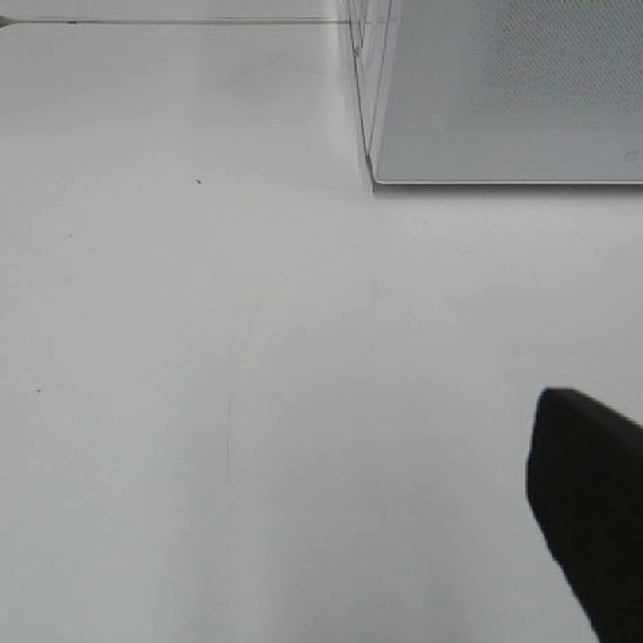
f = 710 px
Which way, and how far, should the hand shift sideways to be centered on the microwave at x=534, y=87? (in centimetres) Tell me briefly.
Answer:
Approximately 18 centimetres to the right.
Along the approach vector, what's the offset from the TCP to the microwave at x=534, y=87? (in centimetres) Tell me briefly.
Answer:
37 centimetres more.
